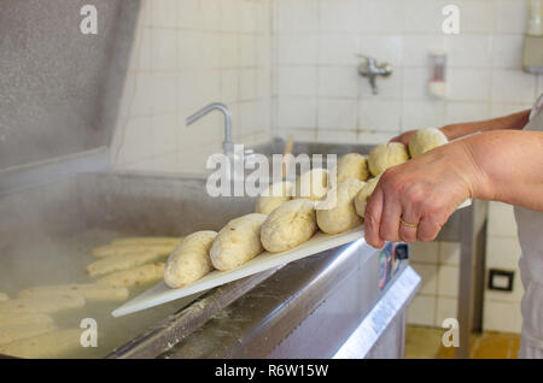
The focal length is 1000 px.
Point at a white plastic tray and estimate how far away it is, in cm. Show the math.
Location: (243, 270)
Edges: (112, 313), (469, 200)
Apparent size = √((469 - 112)² + (313 - 200)²) = 374 px
True size ≈ 50.5 cm
Depth = focal length · true size / apparent size = 1000 · 50.5 / 374 = 135.0 cm
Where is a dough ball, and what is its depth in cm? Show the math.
Location: (238, 242)
Edges: (215, 267), (263, 214)
Apparent size = √((263 - 215)² + (267 - 214)²) = 72 px
True size ≈ 9.9 cm
Depth = focal length · true size / apparent size = 1000 · 9.9 / 72 = 137.5 cm
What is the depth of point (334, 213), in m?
1.369
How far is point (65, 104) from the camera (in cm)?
197.1
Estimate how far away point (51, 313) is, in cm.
155.3
